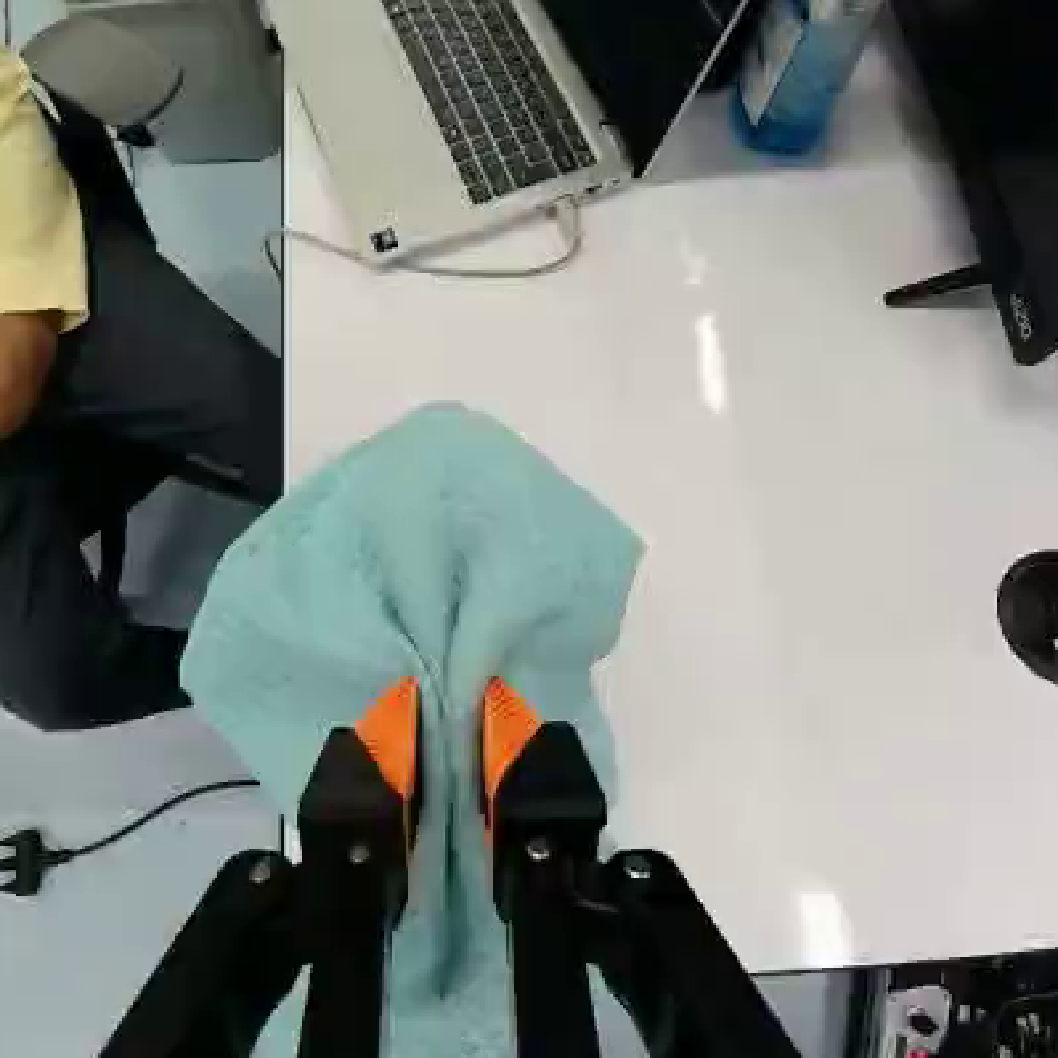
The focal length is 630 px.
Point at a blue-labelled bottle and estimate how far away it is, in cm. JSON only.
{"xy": [810, 54], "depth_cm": 42.2}
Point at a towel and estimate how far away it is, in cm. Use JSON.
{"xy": [446, 552], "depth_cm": 18.1}
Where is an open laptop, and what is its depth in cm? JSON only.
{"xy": [473, 94], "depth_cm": 51.2}
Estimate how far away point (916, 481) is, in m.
0.423
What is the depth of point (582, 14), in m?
0.499
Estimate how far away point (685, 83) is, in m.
0.431
